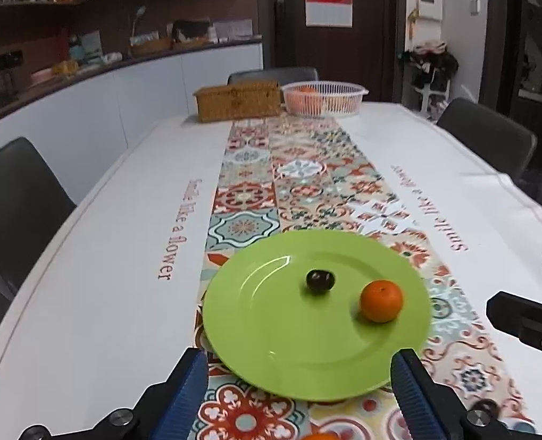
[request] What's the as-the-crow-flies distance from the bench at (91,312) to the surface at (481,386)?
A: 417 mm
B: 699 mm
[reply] A
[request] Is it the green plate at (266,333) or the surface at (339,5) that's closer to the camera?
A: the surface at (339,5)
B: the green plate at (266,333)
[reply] B
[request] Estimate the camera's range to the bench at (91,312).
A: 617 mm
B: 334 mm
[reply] B
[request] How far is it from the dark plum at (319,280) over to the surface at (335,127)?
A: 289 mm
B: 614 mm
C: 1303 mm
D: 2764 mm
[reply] B
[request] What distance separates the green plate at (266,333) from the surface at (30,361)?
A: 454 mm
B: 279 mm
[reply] B
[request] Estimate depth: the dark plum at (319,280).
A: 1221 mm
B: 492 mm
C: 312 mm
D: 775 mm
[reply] C
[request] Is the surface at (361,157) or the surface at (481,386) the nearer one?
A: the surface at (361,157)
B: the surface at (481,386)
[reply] B
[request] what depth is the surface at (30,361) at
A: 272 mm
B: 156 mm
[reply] A
